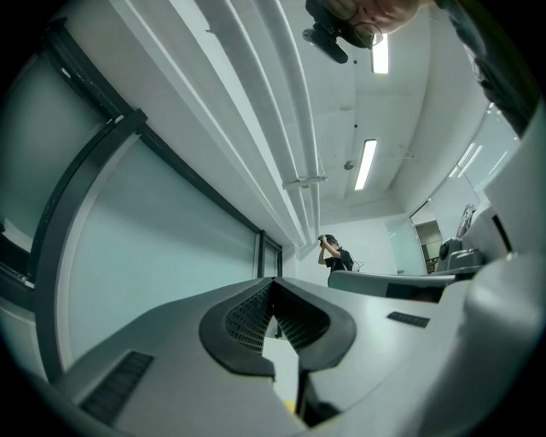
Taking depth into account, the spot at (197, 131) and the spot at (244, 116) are 0.305m apart.
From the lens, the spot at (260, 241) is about 1.544m away.
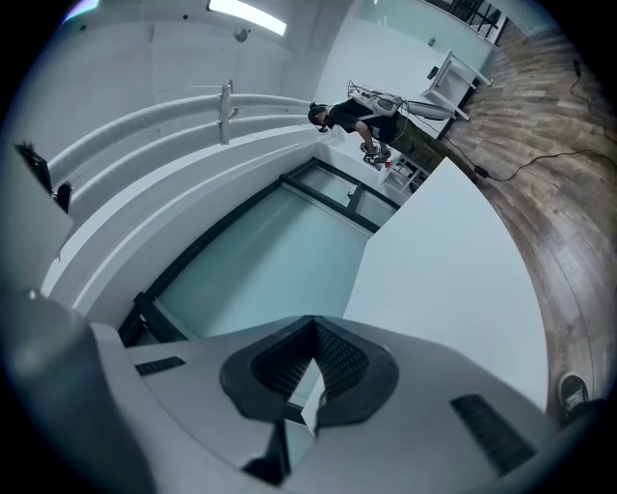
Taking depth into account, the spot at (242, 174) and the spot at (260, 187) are 0.318m apart.
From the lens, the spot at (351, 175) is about 1.953m away.
